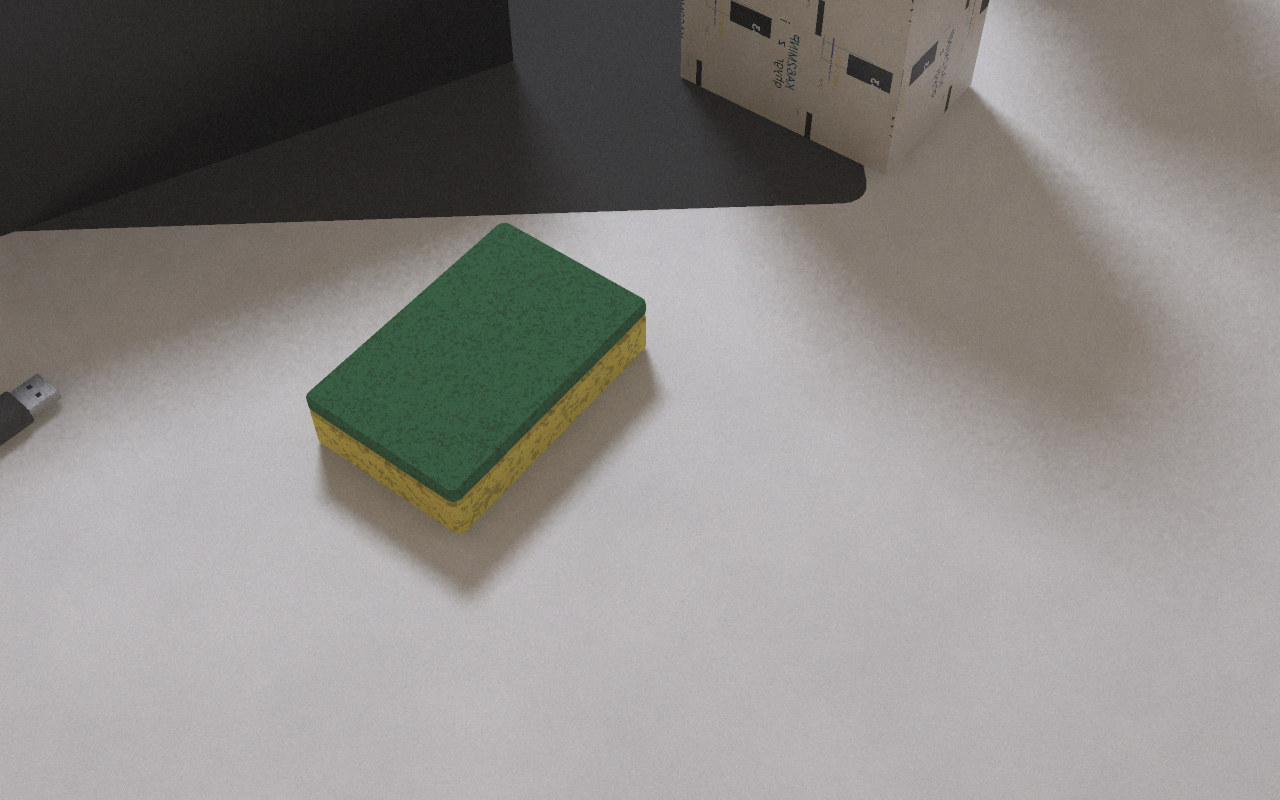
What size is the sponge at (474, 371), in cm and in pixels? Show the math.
True size: about 10.5 cm
Edges: (372, 476), (580, 263)
Size in pixels = sqrt((580 - 372)^2 + (476 - 263)^2) = 298 px
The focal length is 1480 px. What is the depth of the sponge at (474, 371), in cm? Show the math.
Distance = focal length * true size / size in pixels = 1480 * 10.5 / 298 = 52.1 cm
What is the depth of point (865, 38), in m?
0.54
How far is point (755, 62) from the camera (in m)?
0.59
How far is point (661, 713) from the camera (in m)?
0.44
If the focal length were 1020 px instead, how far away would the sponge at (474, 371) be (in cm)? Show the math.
Distance = focal length * true size / size in pixels = 1020 * 10.5 / 298 = 35.9 cm
